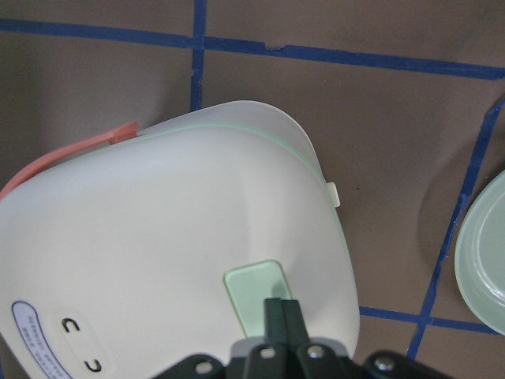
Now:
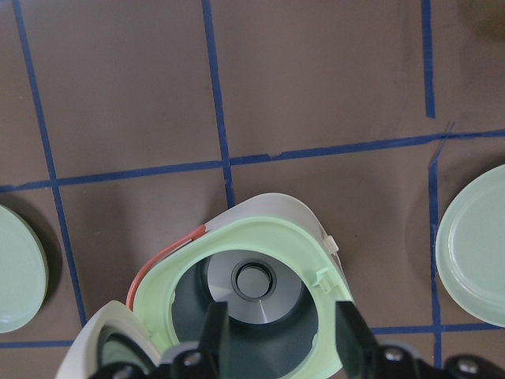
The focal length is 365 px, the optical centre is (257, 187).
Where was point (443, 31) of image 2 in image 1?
out of view
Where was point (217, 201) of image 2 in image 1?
[176, 98]
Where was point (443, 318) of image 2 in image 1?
[434, 309]
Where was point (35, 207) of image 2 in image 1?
out of view
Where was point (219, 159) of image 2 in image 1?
[190, 34]
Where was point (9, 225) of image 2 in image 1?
out of view
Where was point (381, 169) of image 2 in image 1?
[421, 103]
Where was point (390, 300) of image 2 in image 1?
[377, 277]
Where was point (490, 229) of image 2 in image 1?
out of view
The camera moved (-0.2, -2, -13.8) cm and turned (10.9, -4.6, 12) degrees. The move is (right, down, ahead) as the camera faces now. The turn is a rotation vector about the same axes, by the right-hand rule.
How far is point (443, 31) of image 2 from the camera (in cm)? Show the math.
In image 1: out of view, so can't triangulate
Estimated depth: about 39.9 cm
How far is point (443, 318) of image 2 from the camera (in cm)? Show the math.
In image 1: (434, 309)
Lens distortion: small
With the camera's turn undone = (434, 309) rotated by (-10.9, 4.6, -12) degrees = (520, 351)
Disparity in x = 520 - 443 = 77 px
Pixels from centre = 520 - 257 = 263 px
Depth = (focal length * move right - pixels from centre * move ahead) / disparity = (365 * (-0.2) - 263 * (-13.8)) / 77 = (-73 - (-3629.4)) / 77 = 3556.4 / 77 = 46.2 cm
